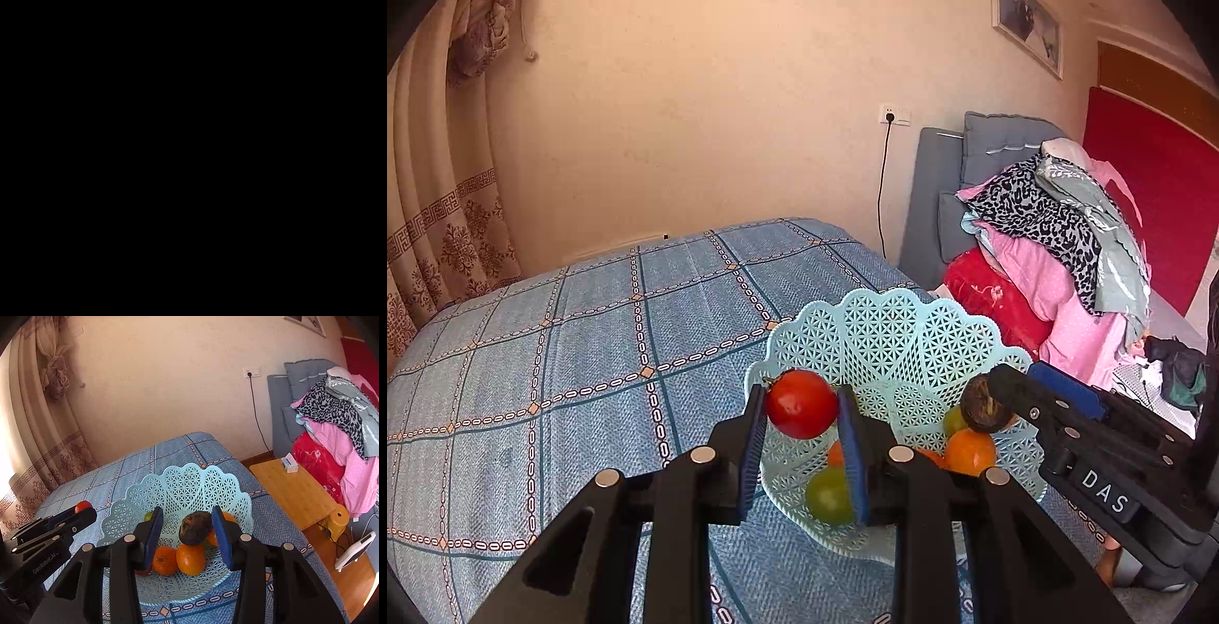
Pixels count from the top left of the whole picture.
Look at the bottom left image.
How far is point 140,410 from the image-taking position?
1027 mm

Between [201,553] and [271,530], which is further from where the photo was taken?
[271,530]

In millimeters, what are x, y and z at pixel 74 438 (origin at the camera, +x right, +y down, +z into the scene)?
(-932, -260, 911)

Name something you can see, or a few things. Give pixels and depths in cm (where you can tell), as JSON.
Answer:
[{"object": "white box", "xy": [289, 465], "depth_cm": 83.2}, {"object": "basket", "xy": [188, 472], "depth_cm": 25.3}, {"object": "low wooden table", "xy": [292, 491], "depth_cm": 71.7}, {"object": "curtain", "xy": [45, 434]}, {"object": "dark brown round fruit", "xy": [195, 528], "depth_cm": 13.1}, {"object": "oranges", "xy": [190, 556], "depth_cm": 13.4}]

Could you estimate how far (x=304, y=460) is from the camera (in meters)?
0.930

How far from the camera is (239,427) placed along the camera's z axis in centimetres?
124.7

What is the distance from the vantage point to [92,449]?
1084mm

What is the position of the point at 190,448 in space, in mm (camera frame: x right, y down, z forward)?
(4, -63, 419)

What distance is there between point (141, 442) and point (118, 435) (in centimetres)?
20.9

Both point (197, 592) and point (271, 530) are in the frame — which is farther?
point (271, 530)

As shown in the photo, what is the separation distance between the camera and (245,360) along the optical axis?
36.92 inches

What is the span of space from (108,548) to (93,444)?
1291 millimetres

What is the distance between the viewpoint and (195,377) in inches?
38.43

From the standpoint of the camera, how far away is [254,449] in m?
1.399

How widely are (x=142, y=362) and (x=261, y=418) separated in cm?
114.9

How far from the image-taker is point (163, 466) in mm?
371

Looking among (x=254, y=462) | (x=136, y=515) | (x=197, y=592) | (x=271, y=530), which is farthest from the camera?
(x=254, y=462)

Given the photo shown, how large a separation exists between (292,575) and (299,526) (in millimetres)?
737
